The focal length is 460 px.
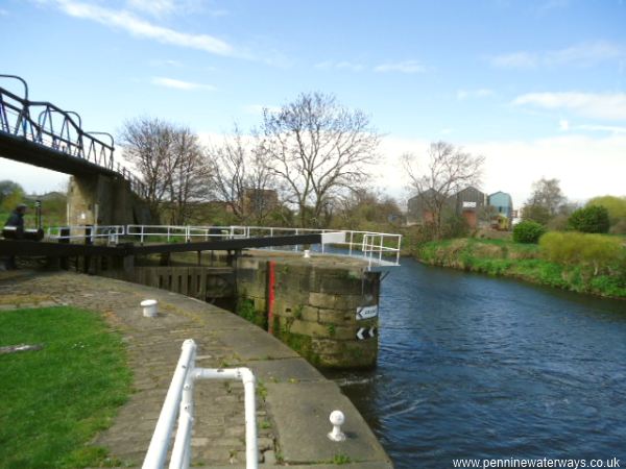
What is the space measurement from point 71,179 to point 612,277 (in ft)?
99.9

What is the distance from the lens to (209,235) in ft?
55.5

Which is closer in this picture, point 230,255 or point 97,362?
point 97,362

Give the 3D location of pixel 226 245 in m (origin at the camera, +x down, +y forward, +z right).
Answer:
(0.40, 16.59, -3.10)

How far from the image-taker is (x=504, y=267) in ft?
116

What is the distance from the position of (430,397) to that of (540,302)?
51.5ft

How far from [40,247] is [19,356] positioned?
814 centimetres

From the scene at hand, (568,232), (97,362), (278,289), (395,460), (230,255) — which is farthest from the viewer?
(568,232)

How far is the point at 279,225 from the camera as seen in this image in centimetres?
3288

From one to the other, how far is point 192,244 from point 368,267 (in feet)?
23.7

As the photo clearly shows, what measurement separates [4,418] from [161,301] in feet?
19.4

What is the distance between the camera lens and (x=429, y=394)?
1068cm

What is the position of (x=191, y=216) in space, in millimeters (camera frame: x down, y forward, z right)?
(-1391, 35062, -9263)

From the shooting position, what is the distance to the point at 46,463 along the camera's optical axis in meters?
3.91

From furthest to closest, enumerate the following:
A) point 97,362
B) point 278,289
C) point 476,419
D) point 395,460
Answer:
point 278,289 → point 476,419 → point 395,460 → point 97,362

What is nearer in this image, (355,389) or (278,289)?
(355,389)

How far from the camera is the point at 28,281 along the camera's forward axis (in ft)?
41.2

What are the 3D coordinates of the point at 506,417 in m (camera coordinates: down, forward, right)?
(3.82, 9.60, 4.04)

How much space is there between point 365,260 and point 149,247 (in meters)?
7.83

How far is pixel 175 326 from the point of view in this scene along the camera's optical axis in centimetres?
842

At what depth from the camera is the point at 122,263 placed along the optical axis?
18.1 m

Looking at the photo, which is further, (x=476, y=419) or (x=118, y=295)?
(x=118, y=295)

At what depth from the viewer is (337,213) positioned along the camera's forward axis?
29719 mm
